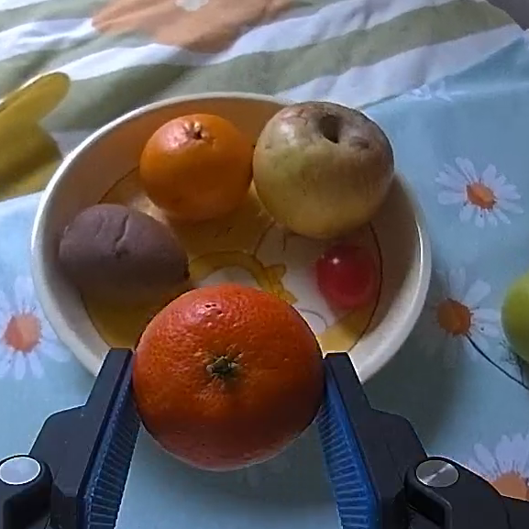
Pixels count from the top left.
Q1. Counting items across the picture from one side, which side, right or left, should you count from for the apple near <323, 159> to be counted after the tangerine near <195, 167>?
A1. left

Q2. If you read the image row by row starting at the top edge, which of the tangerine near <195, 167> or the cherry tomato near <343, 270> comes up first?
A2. the tangerine

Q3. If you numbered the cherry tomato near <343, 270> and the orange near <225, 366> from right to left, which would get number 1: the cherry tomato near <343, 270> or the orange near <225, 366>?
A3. the cherry tomato

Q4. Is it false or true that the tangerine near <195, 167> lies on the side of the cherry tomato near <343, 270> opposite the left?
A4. false

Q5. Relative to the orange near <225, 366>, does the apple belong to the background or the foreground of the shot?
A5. the background

